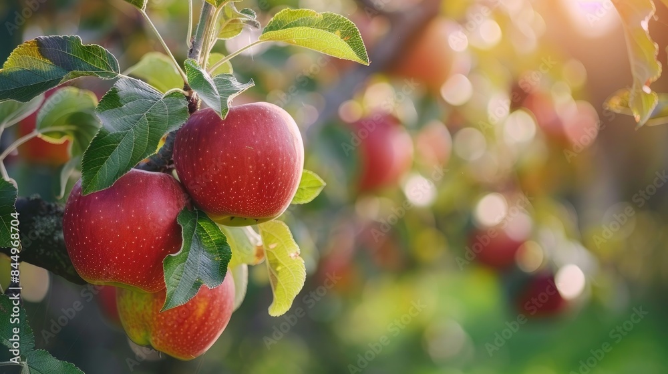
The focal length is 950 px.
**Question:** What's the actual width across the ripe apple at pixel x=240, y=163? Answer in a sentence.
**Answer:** It's about 8.0 cm across.

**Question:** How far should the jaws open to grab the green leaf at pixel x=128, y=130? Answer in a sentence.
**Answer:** My estimate is 4.1 cm.

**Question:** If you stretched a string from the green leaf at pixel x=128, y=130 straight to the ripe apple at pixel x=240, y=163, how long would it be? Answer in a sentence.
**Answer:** That's roughly 7.9 cm.

